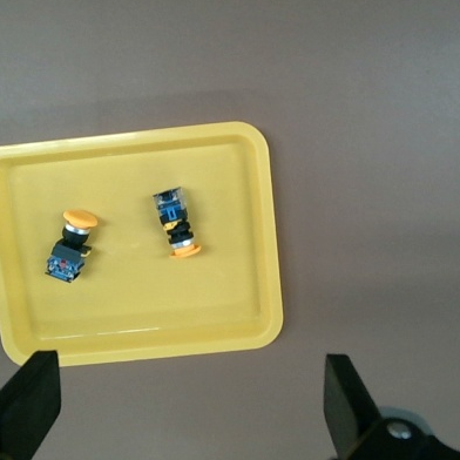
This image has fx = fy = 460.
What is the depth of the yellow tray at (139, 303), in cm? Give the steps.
Real size ≈ 26.5 cm
Opposite edges: (118, 135), (140, 358)
Size in pixels = √((140 - 118)² + (358 - 135)²) = 224 px
Distance = focal length × real size / size in pixels = 460 × 26.5 / 224 = 54.4 cm
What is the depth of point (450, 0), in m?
0.52
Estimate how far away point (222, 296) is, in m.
0.56
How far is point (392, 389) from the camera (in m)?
0.57
